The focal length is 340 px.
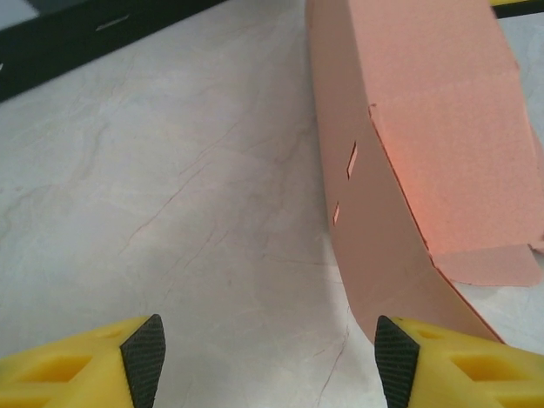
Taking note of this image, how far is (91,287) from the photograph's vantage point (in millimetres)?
160

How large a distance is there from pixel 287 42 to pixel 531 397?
269mm

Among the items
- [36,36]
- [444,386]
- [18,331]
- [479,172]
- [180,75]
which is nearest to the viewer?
[444,386]

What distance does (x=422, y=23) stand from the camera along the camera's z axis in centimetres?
10.9

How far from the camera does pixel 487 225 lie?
98 mm

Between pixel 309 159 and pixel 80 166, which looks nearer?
pixel 80 166

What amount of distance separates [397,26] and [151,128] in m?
0.15

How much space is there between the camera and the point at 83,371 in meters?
0.06

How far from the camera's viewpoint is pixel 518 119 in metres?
0.10

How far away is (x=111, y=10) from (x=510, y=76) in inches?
8.46

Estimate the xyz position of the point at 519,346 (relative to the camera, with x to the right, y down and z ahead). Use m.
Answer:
(0.138, 0.080, 0.190)

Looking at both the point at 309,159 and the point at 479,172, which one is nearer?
the point at 479,172

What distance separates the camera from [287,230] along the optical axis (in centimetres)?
19.5

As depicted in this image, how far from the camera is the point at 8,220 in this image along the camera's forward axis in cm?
16.6

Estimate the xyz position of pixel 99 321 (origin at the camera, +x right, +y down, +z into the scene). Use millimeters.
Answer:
(-79, 54, 154)

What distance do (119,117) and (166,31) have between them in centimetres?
8.6

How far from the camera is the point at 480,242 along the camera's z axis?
3.85 inches

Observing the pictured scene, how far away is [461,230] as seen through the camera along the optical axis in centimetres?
9.9

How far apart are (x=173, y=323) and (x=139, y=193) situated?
7.3cm

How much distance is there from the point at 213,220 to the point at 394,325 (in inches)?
4.92

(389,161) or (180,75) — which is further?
(180,75)

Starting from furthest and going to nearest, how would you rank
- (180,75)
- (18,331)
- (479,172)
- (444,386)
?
(180,75) > (18,331) > (479,172) > (444,386)

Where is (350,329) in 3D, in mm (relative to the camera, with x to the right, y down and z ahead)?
(40, 65, 176)
